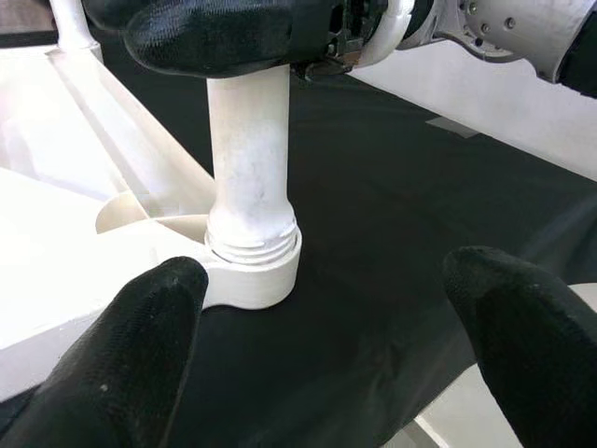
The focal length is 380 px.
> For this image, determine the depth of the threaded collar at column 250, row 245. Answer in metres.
0.209 metres
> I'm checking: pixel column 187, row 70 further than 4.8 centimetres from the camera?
yes
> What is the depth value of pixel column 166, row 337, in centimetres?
7.4 centimetres
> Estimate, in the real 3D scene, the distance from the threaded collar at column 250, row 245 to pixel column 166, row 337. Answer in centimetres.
13.5 centimetres
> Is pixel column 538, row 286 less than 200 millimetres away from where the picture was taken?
yes
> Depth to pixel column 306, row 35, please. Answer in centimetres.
13.1 centimetres
